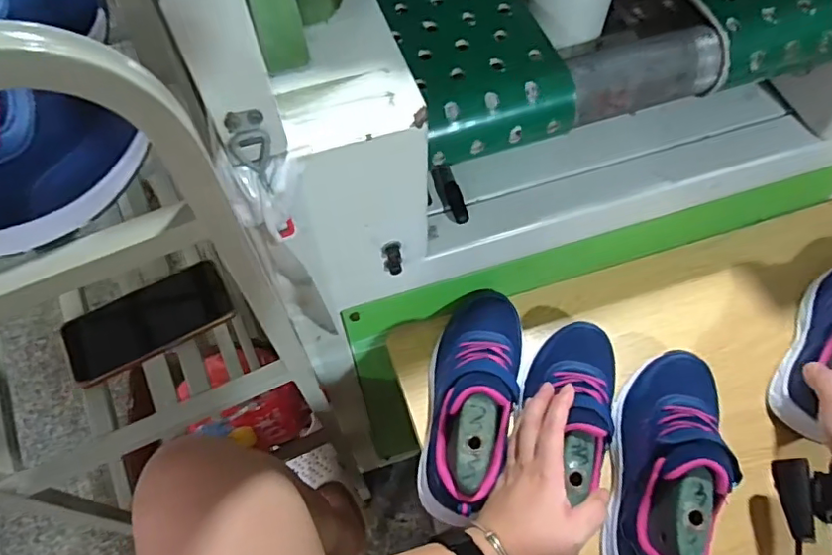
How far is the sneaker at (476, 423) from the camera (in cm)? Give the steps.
Opposite edges: (486, 290), (456, 527)
Actual size across the view ≈ 23.4 cm
Size in pixels = √((486 - 456)² + (527 - 290)²) = 239 px
Focal length ≈ 560 px
Distance = focal length · actual size / size in pixels = 560 · 23.4 / 239 = 54.8 cm
